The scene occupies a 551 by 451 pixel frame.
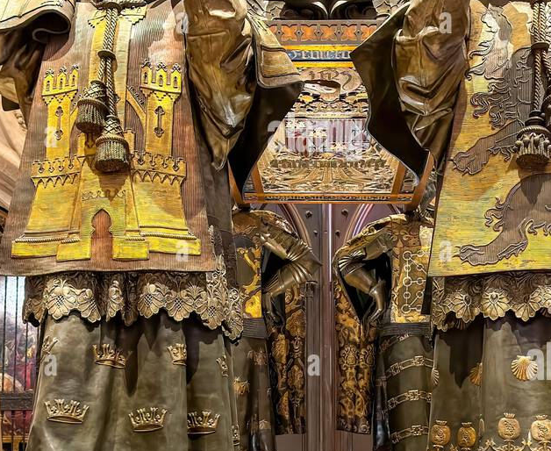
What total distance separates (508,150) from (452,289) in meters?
0.53

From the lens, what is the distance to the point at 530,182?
444 cm

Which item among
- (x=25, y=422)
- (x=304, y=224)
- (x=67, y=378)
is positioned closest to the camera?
(x=67, y=378)

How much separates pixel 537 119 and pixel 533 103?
94 mm

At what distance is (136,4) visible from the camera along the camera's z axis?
4706mm

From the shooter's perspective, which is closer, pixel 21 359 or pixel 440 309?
pixel 440 309

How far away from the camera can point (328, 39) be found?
543cm

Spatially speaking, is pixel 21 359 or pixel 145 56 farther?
pixel 21 359

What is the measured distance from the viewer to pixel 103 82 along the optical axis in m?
4.47

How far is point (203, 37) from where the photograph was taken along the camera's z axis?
4489mm

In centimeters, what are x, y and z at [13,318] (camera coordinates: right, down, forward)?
(-218, 78, 1069)

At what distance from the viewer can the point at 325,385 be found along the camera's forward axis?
6.13 meters

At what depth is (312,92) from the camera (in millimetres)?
6002

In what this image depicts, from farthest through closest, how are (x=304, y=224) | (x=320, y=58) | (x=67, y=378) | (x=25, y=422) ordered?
(x=25, y=422), (x=304, y=224), (x=320, y=58), (x=67, y=378)

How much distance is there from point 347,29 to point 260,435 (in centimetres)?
197

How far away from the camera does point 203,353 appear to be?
4.45m

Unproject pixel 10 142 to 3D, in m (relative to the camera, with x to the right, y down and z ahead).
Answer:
(-2.16, -0.68, 10.45)

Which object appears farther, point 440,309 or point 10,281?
point 10,281

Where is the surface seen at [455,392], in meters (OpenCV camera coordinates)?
(0.65, 0.60, 4.55)

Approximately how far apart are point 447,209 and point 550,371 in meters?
0.67

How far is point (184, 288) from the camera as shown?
4.41 m

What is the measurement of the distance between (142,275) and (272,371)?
203 centimetres

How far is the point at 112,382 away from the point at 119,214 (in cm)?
57
